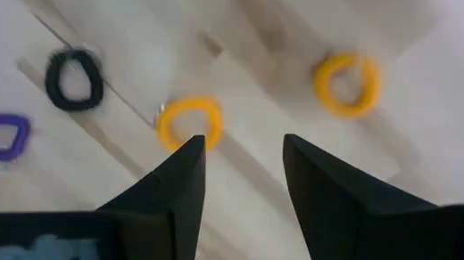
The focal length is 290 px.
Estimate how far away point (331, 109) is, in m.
0.228
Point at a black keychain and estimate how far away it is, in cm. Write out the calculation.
Pixel: (74, 106)
Endpoints: (63, 51), (83, 111)
Size in pixels = √((83 - 63)² + (111 - 51)²) = 63 px
True size ≈ 5.0 cm
Distance from the camera = focal length × true size / size in pixels = 290 × 5.0 / 63 = 23.0 cm
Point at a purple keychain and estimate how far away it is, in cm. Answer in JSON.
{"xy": [3, 155], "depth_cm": 25.3}
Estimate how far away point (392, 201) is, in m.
0.059
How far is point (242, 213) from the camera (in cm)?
25.6
